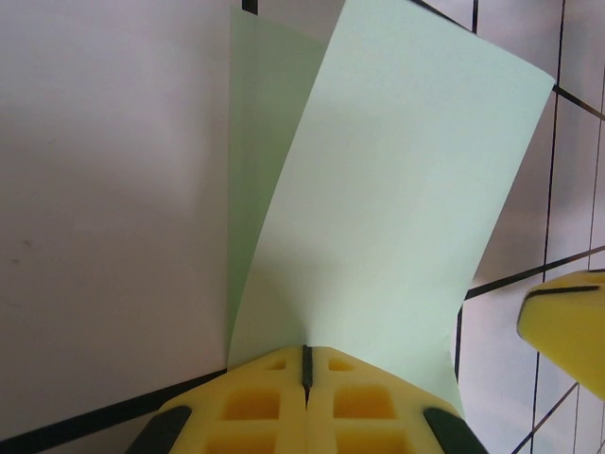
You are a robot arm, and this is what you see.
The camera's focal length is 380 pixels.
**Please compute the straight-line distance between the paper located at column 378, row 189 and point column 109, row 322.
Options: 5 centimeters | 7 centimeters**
7 centimeters

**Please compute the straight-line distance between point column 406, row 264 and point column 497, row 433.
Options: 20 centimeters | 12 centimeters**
12 centimeters

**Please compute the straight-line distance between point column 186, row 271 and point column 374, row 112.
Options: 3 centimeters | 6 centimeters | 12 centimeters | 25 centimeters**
6 centimeters

